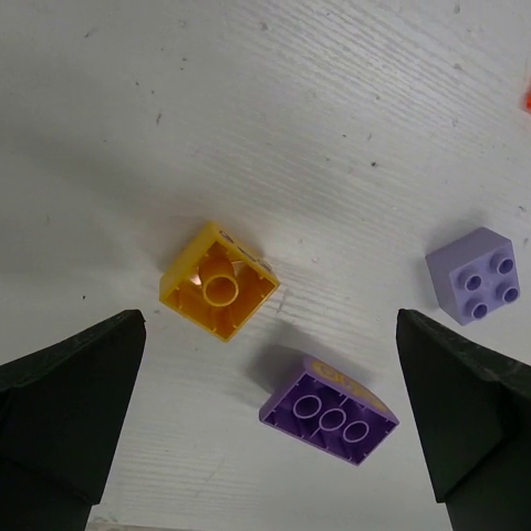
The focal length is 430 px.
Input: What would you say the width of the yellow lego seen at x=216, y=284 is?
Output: ~35mm.
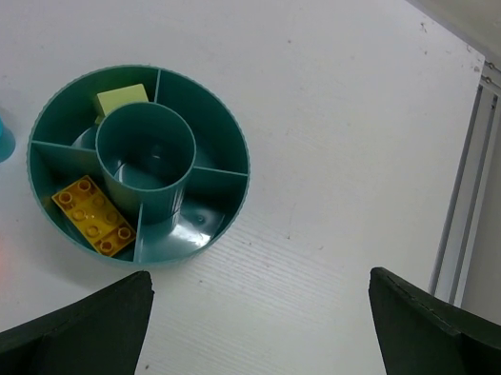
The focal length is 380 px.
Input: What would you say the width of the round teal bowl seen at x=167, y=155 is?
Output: ~148mm.
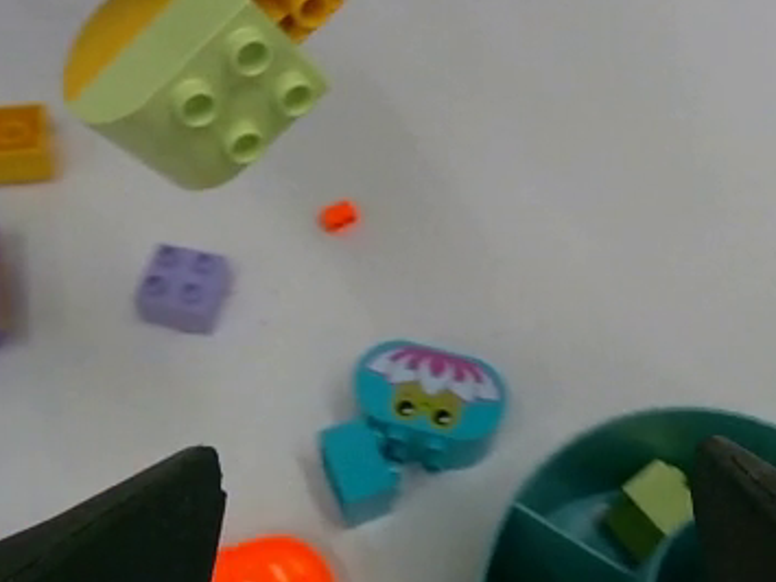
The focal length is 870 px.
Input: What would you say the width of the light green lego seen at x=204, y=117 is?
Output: ~42mm.
